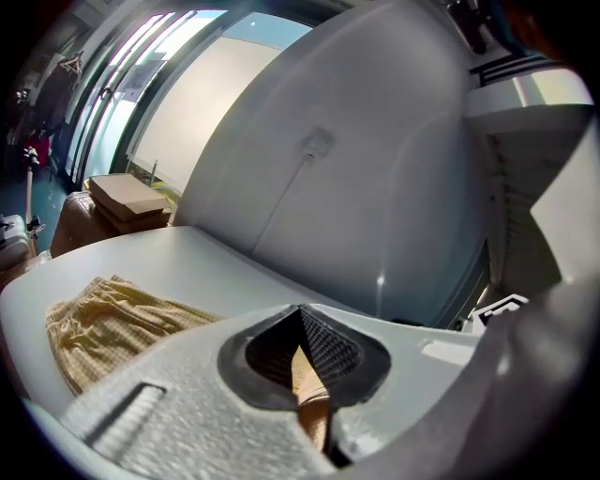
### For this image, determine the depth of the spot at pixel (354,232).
60.3 centimeters

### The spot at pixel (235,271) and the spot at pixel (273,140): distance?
48.0 centimeters

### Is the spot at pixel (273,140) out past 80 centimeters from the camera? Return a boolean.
false

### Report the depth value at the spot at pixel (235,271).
39.7 centimeters

